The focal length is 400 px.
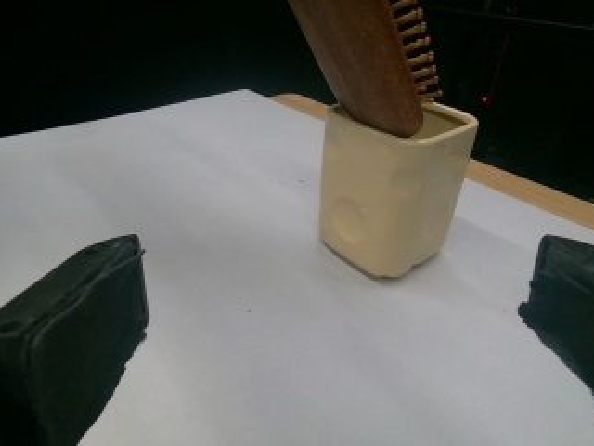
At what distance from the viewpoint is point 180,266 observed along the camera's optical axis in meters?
0.297

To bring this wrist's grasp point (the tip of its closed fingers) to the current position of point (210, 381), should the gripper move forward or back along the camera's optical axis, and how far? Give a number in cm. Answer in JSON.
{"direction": "forward", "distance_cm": 10.7}

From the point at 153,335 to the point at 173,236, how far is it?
101mm

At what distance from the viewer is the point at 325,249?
0.319m

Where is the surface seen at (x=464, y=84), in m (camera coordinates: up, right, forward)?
(0.626, 0.760, 1.809)

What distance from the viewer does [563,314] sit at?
0.249 ft

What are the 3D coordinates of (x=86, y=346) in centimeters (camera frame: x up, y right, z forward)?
(-2.0, -3.4, 6.6)

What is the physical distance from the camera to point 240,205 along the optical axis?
1.219 ft

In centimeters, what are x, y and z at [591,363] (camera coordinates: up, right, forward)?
(-2.5, 5.2, 7.1)

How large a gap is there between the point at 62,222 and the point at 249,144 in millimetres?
224

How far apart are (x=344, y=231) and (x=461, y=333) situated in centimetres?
10.1

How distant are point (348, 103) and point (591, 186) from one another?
1.979 meters

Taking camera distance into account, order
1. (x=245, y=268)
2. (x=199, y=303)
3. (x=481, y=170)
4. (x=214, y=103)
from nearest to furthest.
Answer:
(x=199, y=303)
(x=245, y=268)
(x=481, y=170)
(x=214, y=103)

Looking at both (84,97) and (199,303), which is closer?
(199,303)

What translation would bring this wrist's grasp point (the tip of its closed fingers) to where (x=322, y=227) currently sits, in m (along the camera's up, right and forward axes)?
(0.003, 0.009, 0.198)

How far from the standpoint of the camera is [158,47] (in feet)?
2.456

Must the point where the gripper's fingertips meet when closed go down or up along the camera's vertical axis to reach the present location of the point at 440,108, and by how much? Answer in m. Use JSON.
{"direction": "up", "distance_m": 0.087}

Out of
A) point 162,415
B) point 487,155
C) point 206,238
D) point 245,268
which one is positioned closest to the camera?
point 162,415

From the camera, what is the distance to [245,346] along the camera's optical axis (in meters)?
0.239

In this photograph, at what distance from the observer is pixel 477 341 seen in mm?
246

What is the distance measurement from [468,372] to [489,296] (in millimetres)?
73

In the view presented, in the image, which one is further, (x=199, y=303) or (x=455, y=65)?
(x=455, y=65)

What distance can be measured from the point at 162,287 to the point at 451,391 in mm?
193

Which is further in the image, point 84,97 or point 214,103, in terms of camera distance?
point 84,97

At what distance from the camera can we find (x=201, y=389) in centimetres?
21.5

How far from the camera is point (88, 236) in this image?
0.323 metres

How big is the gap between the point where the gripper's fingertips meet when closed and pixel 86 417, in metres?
0.069
